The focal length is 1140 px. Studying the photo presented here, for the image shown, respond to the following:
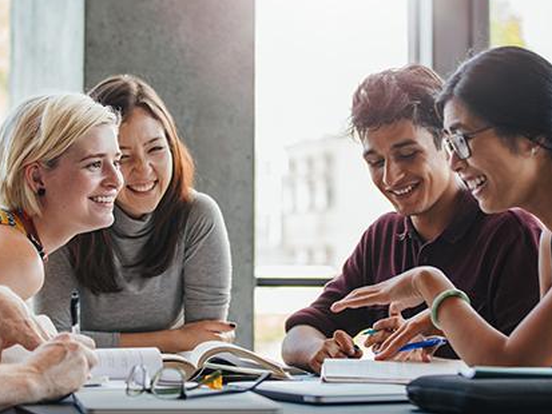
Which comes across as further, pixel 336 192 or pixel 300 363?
pixel 336 192

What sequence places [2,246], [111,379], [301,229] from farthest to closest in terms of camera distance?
[301,229]
[2,246]
[111,379]

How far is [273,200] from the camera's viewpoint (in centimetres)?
470

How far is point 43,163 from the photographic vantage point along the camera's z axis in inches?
110

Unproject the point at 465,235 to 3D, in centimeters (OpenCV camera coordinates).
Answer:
(47, 7, 283)

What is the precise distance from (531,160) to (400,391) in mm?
811

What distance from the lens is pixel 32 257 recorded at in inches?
103

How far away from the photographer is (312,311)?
296 cm

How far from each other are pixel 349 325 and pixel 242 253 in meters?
1.27

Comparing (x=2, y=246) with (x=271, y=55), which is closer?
(x=2, y=246)

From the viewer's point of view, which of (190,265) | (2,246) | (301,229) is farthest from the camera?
(301,229)

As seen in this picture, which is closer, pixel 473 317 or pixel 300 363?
pixel 473 317

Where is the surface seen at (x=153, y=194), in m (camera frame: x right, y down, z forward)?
(-0.36, -0.04, 3.31)

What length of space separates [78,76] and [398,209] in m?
1.61

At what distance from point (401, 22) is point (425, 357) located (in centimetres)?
293

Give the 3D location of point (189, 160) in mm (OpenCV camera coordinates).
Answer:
(-262, -139, 3453)

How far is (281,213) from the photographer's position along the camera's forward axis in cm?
472

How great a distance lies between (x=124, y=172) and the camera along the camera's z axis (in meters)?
3.29

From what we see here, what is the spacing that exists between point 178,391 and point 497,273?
53.6 inches

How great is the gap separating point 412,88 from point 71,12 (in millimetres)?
1777

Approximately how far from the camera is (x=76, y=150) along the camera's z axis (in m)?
2.85

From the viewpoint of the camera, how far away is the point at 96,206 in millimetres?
2850

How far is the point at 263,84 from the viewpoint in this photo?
4791mm
